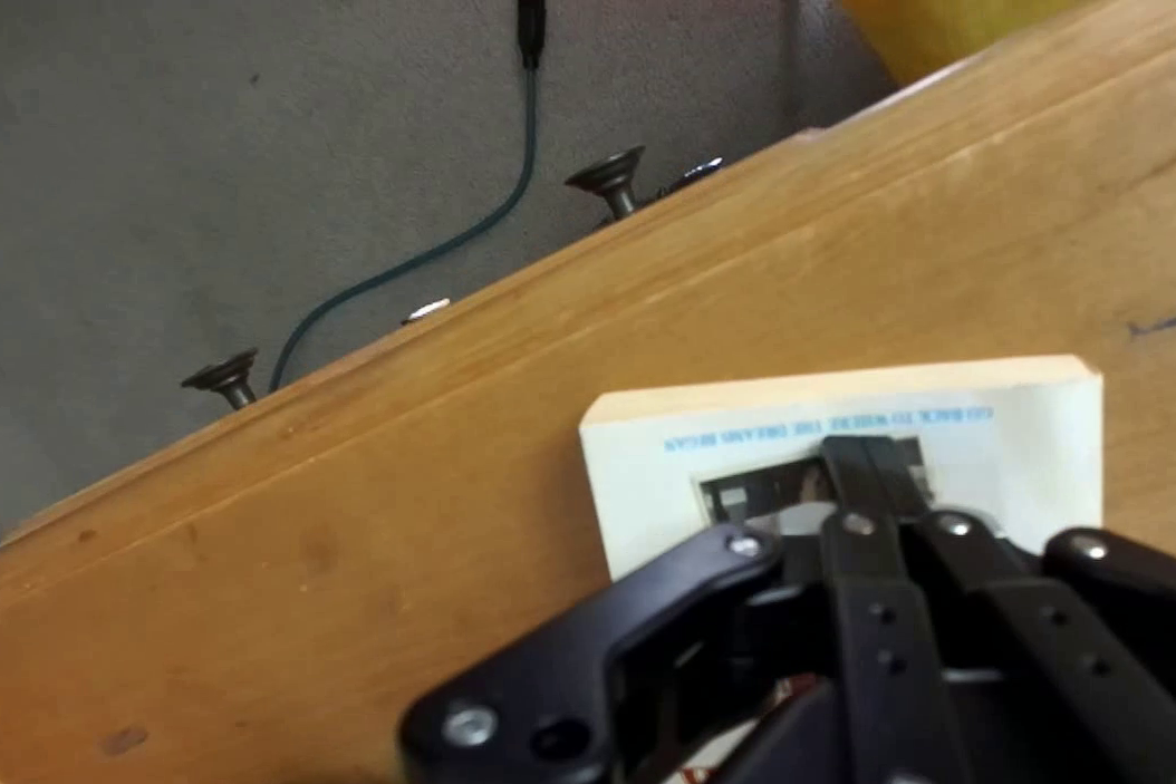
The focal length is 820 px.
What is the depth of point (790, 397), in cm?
17.3
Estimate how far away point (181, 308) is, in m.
1.08
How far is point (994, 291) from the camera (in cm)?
17.2
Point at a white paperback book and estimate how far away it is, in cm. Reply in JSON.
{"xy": [702, 449], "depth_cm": 17.5}
